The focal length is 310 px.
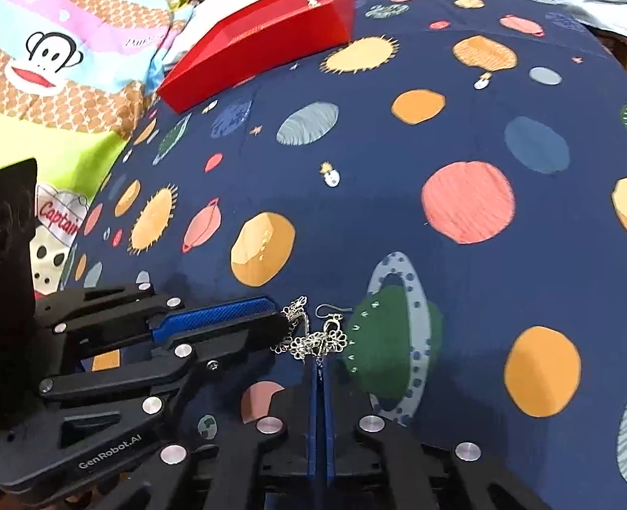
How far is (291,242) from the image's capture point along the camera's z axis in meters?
0.168

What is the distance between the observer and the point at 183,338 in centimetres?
11.2

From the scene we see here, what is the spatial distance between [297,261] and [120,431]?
116 mm

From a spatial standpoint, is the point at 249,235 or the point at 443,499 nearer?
the point at 443,499

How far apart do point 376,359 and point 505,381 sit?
5.5cm

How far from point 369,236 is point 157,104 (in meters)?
0.520

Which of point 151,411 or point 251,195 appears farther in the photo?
point 251,195

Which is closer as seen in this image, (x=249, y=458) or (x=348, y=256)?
(x=249, y=458)

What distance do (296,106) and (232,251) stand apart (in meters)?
0.131

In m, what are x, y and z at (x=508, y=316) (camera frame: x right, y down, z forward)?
(0.078, 0.023, 0.104)

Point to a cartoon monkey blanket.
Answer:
(34, 68)

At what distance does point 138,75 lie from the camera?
46.4 cm

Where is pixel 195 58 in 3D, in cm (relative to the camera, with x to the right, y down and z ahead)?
(-17.8, -30.3, 37.4)

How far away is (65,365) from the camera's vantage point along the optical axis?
0.282 feet

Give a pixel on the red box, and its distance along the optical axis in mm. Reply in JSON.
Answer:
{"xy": [267, 39], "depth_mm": 253}

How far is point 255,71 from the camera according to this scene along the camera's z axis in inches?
11.51

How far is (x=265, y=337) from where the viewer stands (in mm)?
132

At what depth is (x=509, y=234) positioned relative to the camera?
0.385 ft

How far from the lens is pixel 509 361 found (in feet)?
0.316
